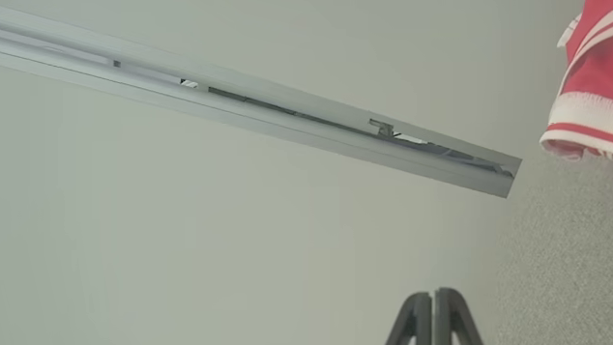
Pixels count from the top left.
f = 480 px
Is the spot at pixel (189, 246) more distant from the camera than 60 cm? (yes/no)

yes

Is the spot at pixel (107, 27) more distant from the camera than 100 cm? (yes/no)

no

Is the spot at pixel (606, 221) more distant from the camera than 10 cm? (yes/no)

yes

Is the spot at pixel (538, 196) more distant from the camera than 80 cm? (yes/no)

no

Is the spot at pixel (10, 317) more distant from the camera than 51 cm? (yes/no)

yes

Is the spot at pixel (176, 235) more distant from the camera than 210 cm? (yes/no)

no

